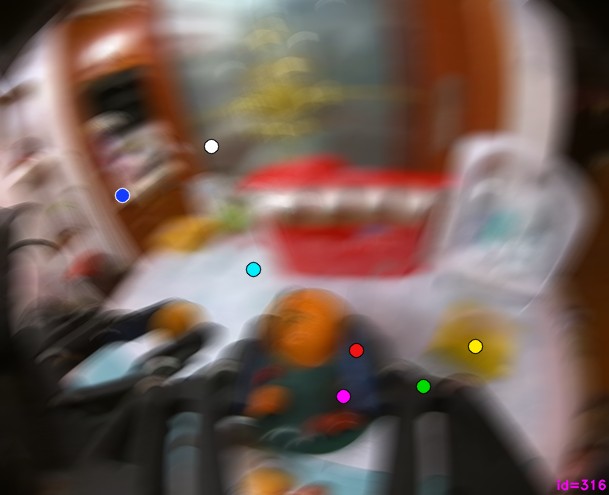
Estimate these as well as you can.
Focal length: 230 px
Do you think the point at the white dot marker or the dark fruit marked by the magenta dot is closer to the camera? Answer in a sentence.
Of the point at the white dot marker and the dark fruit marked by the magenta dot, the one in front from the camera's view is the dark fruit marked by the magenta dot.
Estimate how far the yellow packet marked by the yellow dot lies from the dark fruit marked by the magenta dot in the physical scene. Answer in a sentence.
From the dark fruit marked by the magenta dot to the yellow packet marked by the yellow dot it is 8.3 in.
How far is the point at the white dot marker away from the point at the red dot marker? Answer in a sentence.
The distance of the point at the white dot marker from the point at the red dot marker is about 25.9 in.
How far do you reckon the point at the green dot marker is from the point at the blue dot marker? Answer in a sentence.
The estimated distance from the point at the blue dot marker to the point at the green dot marker is 62.9 in.
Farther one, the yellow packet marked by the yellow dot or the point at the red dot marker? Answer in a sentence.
Of the yellow packet marked by the yellow dot and the point at the red dot marker, the more remote from the camera is the yellow packet marked by the yellow dot.
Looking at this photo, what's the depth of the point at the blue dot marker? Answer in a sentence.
The camera sees the point at the blue dot marker at a depth of 41.7 in.
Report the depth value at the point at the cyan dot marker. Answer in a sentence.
The camera's distance to the point at the cyan dot marker comes out to 20.6 in.
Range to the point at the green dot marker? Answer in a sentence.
Seen from the camera, the point at the green dot marker lies at a depth of 2.8 in.
